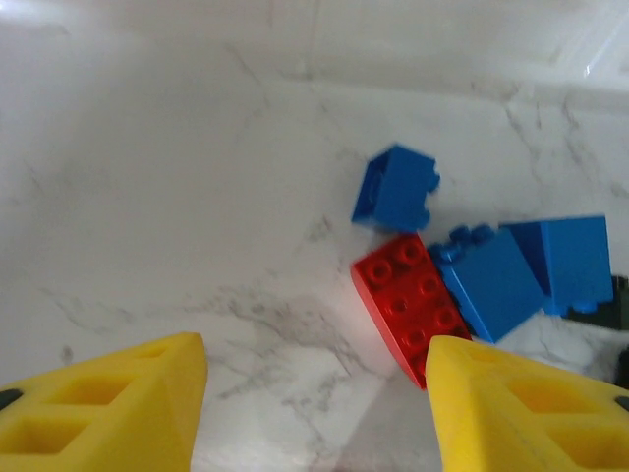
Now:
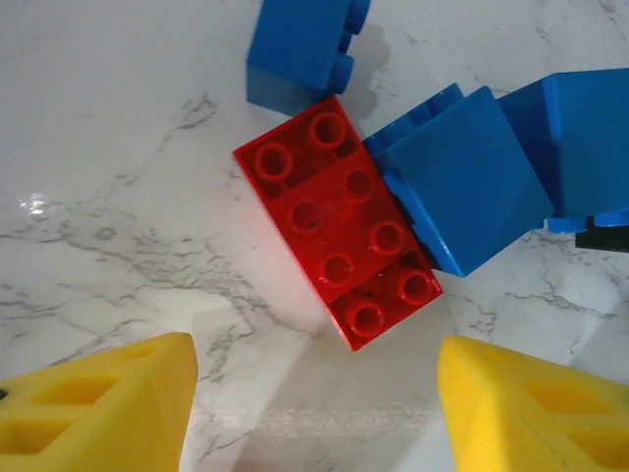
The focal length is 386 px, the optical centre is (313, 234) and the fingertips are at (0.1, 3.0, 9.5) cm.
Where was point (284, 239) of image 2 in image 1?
[382, 318]
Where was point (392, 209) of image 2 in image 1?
[448, 300]
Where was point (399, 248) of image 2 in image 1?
[452, 323]
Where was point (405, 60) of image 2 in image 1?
[449, 194]
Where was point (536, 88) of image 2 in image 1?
[535, 225]
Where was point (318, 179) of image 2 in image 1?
[405, 281]
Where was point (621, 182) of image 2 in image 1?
[587, 284]
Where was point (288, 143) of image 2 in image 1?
[389, 259]
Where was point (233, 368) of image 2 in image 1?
[335, 401]
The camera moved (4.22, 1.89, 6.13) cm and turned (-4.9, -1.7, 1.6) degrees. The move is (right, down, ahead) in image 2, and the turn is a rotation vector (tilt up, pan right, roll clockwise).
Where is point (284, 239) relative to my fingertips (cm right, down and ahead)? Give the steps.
Same point in image 1: (382, 318)
Lens distortion: small
Without the rotation = (382, 318) rotated by (4.9, 1.7, -1.6) degrees = (395, 282)
Shift in x = 395 - 284 = 111 px
Pixels from centre = 395 - 313 = 82 px
Depth = (focal length × move right - pixels from centre × move ahead) / shift = (386 × 4.22 - 82 × 6.13) / 111 = (1628.92 - 502.66) / 111 = 1126.26 / 111 = 10.1 cm
Right of the camera = (x - centre x) × depth / focal length = (284 - 313) × 10.1 / 386 = -0.8 cm
Down from the camera = (y - centre y) × depth / focal length = (239 - 234) × 10.1 / 386 = 0.1 cm
Offset = (right, down, depth) - fingertips = (-0.8, 0.1, 10.1) - (0.1, 3.0, 9.5) = (-0.9, -2.9, 0.6) cm
Between the fingers? no
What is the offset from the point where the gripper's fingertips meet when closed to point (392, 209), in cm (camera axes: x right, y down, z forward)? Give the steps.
Same point in image 1: (448, 300)
Lens distortion: small
Without the rotation = (448, 300) rotated by (4.9, 1.7, -1.6) degrees = (461, 263)
Shift in x = 461 - 392 = 69 px
Pixels from centre = 461 - 313 = 148 px
Depth = (focal length × move right - pixels from centre × move ahead) / shift = (386 × 4.22 - 148 × 6.13) / 69 = (1628.92 - 907.24) / 69 = 721.68 / 69 = 10.5 cm
Right of the camera = (x - centre x) × depth / focal length = (392 - 313) × 10.5 / 386 = 2.1 cm
Down from the camera = (y - centre y) × depth / focal length = (209 - 234) × 10.5 / 386 = -0.7 cm
Offset = (right, down, depth) - fingertips = (2.1, -0.7, 10.5) - (0.1, 3.0, 9.5) = (2.0, -3.7, 1.0) cm
Between the fingers? no
